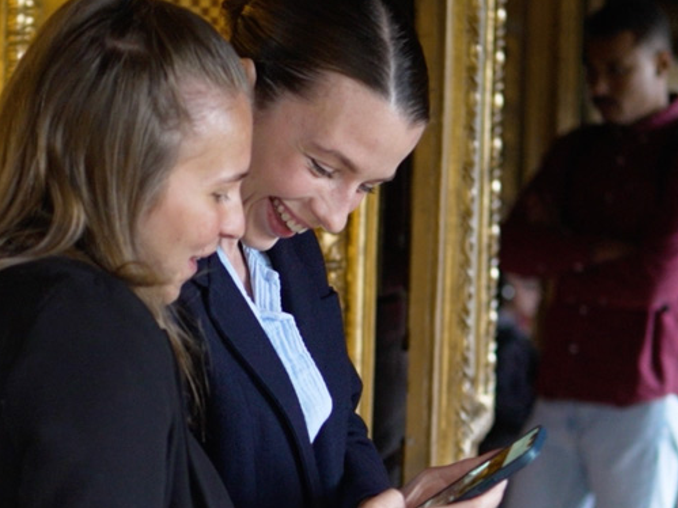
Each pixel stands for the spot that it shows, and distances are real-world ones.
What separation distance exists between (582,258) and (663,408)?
14.9 inches

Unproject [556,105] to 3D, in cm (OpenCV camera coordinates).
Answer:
(108, -74, 833)

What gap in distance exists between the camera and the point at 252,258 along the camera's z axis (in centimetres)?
166

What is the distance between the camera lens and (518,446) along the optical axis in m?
1.54

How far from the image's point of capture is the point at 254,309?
1.59 m

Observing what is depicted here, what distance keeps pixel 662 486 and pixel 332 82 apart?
212 centimetres

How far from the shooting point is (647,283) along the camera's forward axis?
3537 mm

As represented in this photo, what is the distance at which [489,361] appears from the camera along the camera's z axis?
10.1 feet

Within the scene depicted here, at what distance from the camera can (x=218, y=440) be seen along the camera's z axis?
148 centimetres

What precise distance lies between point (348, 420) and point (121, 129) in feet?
1.93

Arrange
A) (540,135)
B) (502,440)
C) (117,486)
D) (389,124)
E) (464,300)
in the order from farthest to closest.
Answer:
1. (540,135)
2. (502,440)
3. (464,300)
4. (389,124)
5. (117,486)

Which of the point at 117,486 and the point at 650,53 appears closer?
the point at 117,486

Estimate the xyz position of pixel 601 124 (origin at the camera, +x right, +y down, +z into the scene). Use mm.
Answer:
(586, -290, 3739)

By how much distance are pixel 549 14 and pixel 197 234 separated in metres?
7.24

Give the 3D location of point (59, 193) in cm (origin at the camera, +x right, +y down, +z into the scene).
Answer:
(-22, -5, 127)

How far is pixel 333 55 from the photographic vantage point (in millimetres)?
1574

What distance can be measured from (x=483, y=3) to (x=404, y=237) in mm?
493

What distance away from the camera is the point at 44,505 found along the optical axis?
3.85ft

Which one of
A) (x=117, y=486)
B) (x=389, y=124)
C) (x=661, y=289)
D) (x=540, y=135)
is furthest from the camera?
(x=540, y=135)

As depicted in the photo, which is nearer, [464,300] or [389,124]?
[389,124]

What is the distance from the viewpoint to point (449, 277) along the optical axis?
2595 millimetres

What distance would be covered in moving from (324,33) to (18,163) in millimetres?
401

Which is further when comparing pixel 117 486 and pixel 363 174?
pixel 363 174
